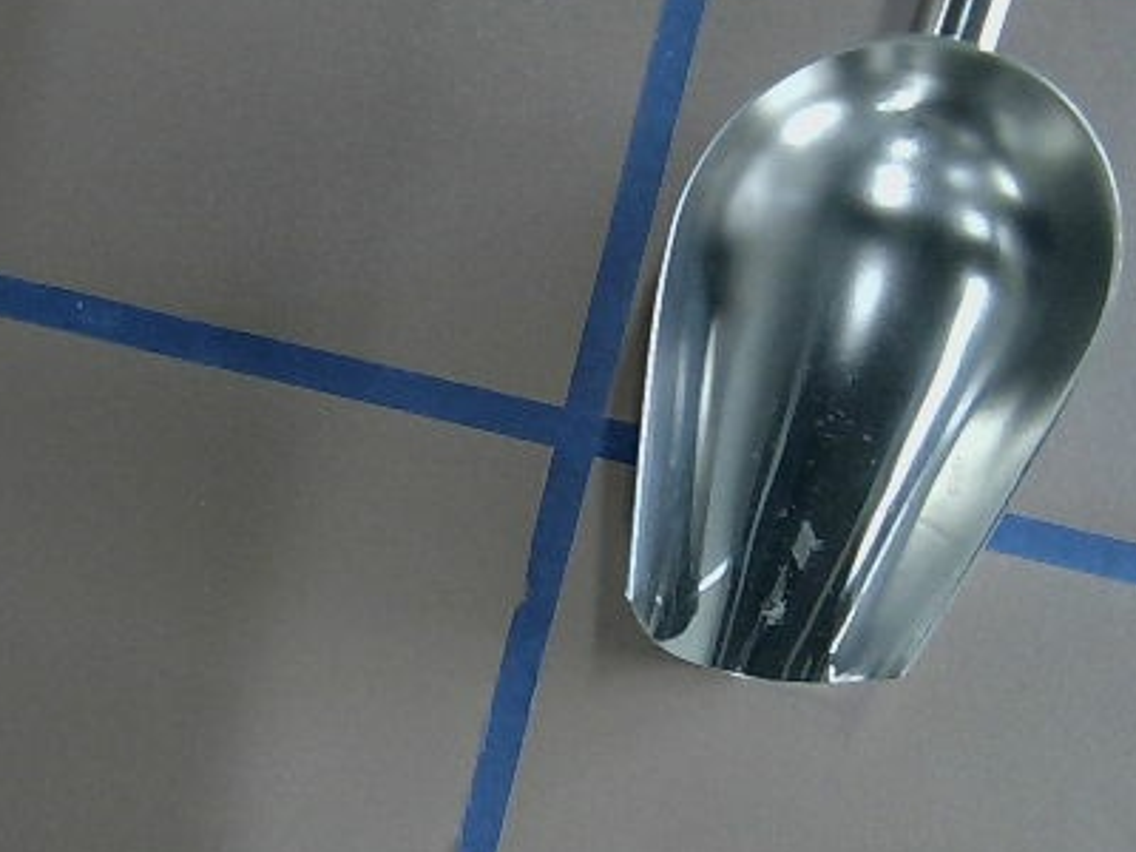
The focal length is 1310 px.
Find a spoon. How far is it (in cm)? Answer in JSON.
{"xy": [898, 231], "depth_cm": 29.1}
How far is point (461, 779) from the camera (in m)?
0.33
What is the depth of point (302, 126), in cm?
31.8
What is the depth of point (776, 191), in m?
0.29
